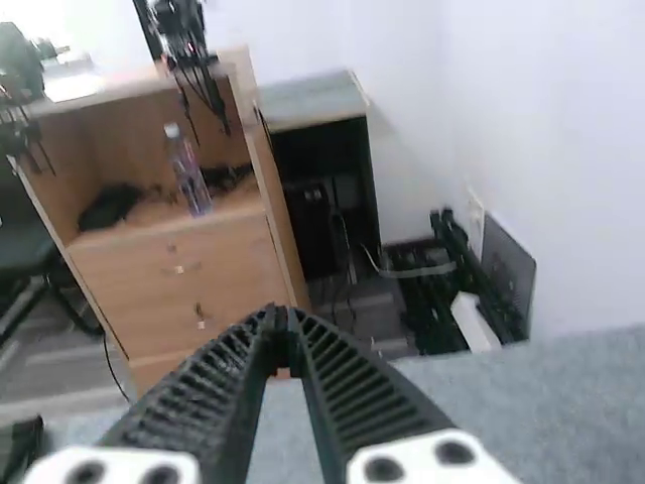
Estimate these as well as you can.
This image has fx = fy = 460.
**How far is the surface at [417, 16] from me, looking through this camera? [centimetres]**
111.7 centimetres

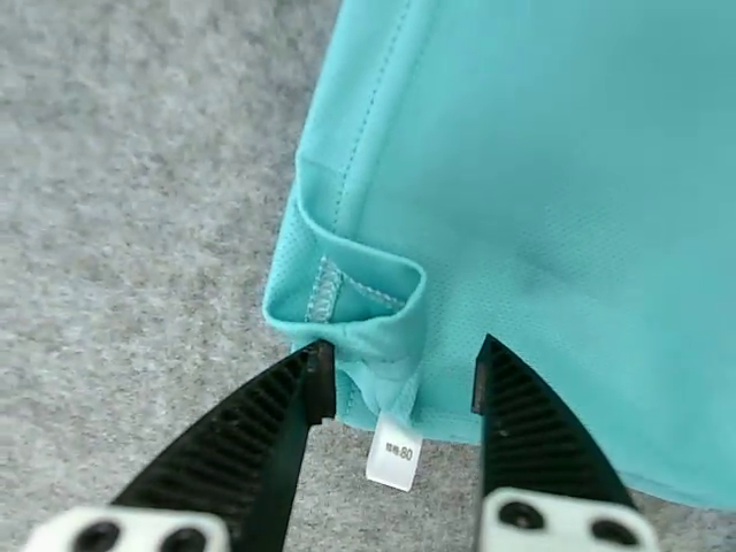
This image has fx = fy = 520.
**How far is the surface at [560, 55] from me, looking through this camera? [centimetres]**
11.4 centimetres

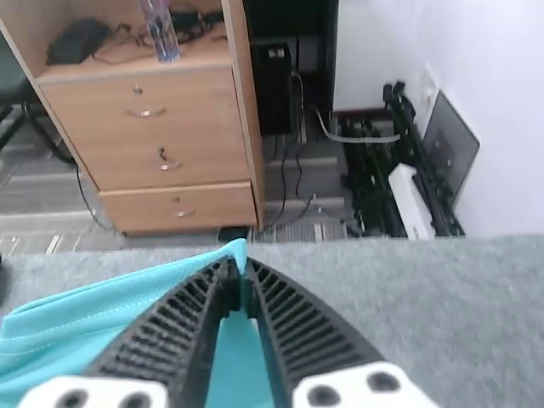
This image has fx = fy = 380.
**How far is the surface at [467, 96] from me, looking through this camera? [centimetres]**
84.9 centimetres

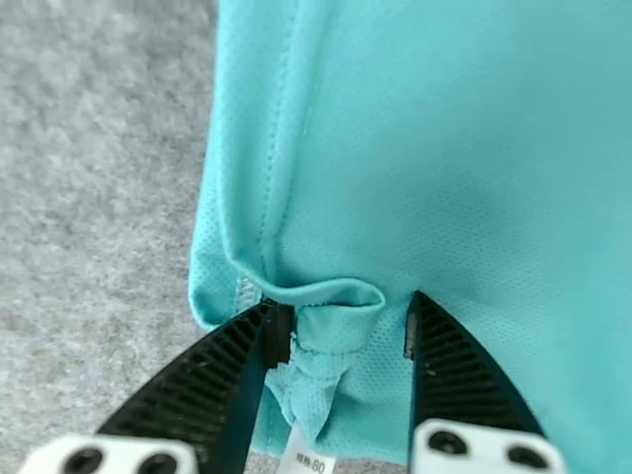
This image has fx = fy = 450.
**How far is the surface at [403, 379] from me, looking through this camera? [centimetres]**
13.3 centimetres

